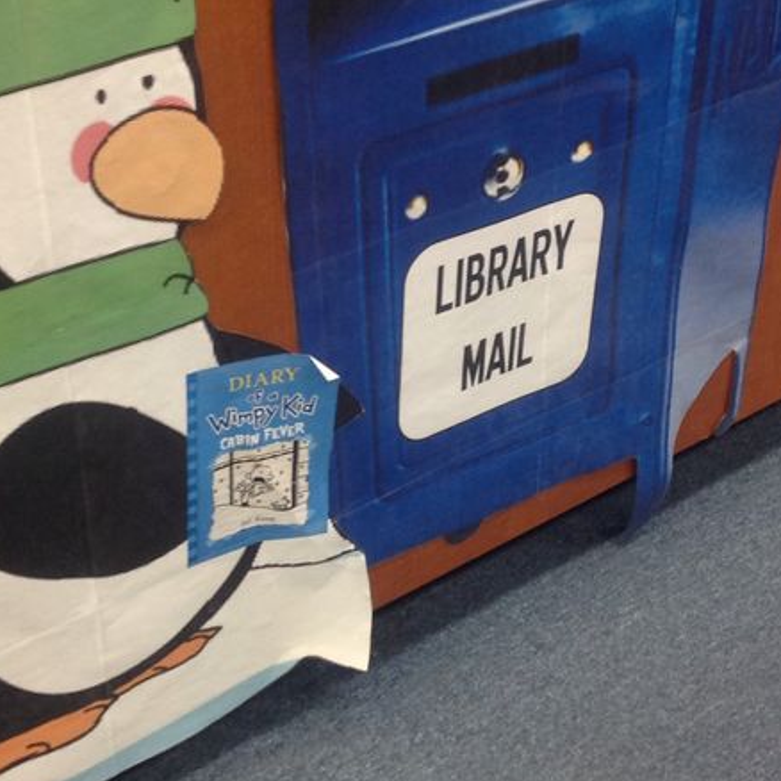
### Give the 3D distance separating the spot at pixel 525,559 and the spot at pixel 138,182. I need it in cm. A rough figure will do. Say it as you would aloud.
Eighty-two centimetres.

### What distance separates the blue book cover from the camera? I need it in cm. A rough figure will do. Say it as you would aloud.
Two hundred twenty-one centimetres.

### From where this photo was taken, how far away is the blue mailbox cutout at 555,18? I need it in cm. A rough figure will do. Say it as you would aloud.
Two hundred twenty centimetres.

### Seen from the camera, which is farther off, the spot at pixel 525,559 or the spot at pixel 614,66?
The spot at pixel 525,559.

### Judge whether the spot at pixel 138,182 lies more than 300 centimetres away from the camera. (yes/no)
No.

